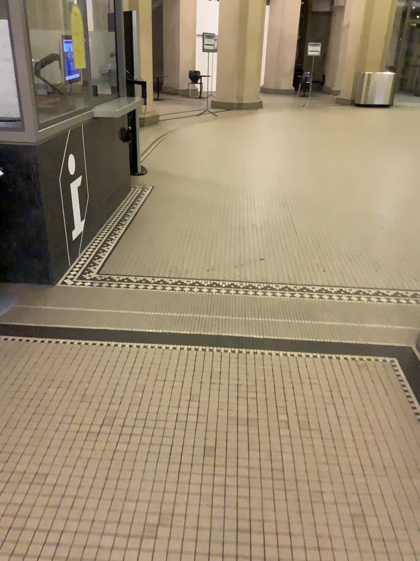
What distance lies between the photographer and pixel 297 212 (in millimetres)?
4668

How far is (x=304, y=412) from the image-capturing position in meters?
2.09

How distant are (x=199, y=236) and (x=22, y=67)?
6.30 ft

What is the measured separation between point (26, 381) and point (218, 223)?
8.25 ft

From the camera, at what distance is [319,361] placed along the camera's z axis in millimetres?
2451

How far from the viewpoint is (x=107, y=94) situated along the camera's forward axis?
14.7 feet

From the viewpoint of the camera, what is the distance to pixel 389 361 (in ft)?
8.14

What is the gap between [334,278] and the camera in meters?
3.36

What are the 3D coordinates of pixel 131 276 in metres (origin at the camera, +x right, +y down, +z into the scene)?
(-0.55, 0.01, 3.28)

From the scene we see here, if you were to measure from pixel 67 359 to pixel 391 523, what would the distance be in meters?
1.63

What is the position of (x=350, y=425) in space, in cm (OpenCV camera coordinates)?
(61, 65, 202)

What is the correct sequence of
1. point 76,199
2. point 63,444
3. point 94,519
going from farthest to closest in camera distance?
point 76,199 → point 63,444 → point 94,519

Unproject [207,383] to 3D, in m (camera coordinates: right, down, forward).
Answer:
(-0.01, 0.53, 2.26)

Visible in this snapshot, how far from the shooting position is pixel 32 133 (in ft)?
8.87

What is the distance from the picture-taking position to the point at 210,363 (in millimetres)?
2408

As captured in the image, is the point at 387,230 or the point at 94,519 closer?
the point at 94,519

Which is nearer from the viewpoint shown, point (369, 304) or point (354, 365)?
point (354, 365)

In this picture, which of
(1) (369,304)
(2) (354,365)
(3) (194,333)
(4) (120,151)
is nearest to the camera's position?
(2) (354,365)

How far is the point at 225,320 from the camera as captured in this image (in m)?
2.78

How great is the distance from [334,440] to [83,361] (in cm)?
127

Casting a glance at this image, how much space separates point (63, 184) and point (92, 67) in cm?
204

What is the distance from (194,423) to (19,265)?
5.75ft

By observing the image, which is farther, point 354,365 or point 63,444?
point 354,365
